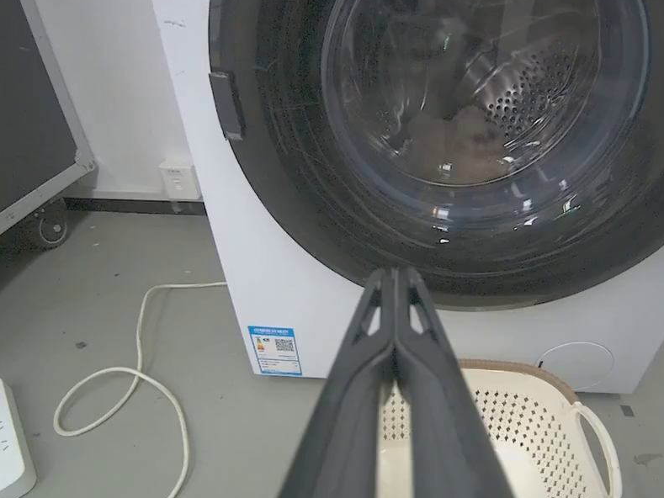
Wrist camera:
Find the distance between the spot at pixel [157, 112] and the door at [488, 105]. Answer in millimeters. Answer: 917 mm
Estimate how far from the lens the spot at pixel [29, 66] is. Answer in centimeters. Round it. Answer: 100 cm
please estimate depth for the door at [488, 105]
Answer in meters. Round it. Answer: 0.41 m
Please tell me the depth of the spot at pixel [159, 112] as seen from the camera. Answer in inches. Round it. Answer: 43 in
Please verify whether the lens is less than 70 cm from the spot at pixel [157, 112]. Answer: no
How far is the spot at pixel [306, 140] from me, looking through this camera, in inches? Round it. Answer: 17 in
